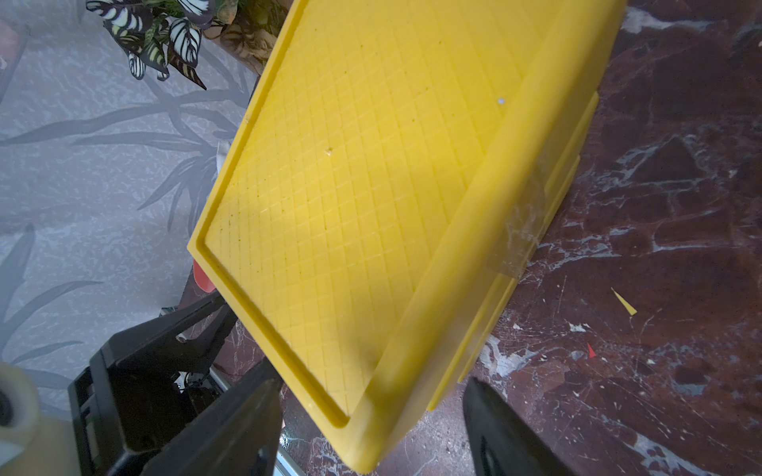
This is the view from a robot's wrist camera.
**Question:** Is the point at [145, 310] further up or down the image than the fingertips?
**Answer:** up

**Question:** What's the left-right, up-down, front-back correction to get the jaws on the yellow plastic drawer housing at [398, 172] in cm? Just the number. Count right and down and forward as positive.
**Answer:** [1.1, -5.9, 5.8]

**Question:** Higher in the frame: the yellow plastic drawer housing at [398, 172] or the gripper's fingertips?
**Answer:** the yellow plastic drawer housing at [398, 172]

